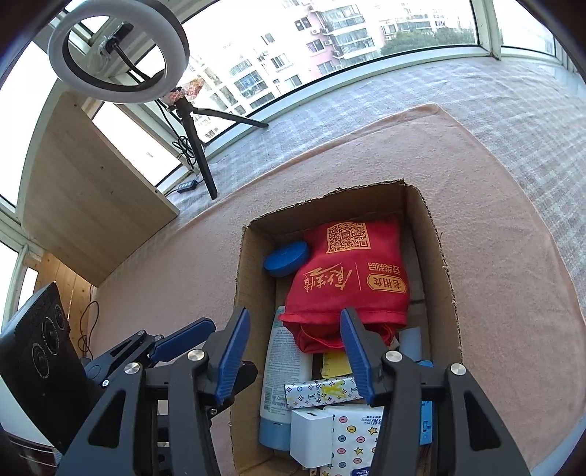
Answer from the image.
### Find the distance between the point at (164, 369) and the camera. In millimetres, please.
Close to 69 mm.

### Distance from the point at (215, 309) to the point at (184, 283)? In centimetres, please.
Around 9 cm, point to point.

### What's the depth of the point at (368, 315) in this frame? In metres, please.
Approximately 0.15 m.

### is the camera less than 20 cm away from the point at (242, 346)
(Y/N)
Y

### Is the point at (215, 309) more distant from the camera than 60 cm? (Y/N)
N

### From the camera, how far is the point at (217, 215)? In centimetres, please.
Approximately 37 cm.

